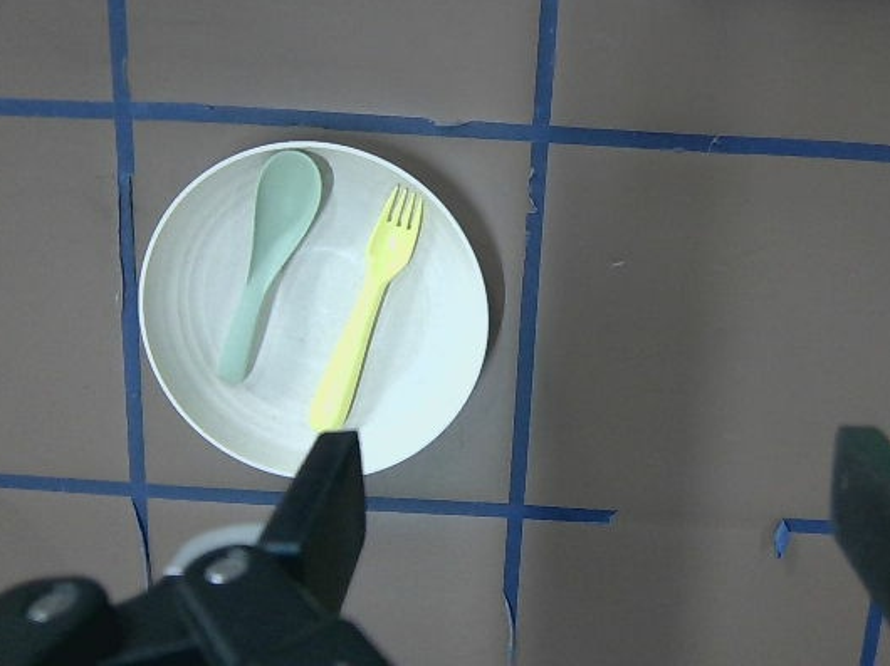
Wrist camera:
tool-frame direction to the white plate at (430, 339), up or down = down
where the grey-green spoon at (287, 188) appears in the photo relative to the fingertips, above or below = above
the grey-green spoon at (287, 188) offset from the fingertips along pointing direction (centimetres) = 29
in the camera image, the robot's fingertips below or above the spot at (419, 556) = above
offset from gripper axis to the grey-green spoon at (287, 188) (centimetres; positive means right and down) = (-16, -2)
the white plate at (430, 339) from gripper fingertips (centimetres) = 32
